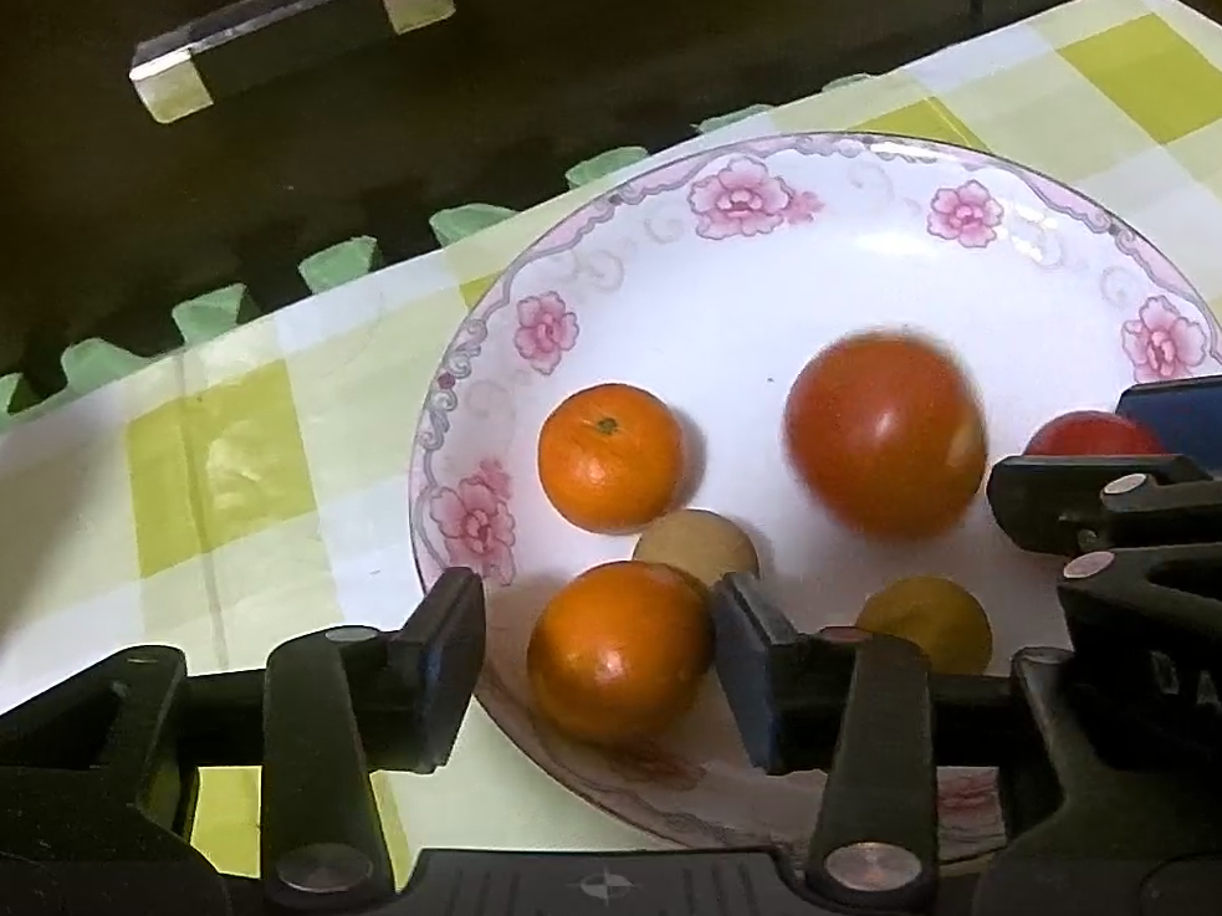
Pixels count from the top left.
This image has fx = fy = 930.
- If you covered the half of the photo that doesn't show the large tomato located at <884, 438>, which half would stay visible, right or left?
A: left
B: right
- B
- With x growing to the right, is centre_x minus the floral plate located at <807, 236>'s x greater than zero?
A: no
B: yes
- A
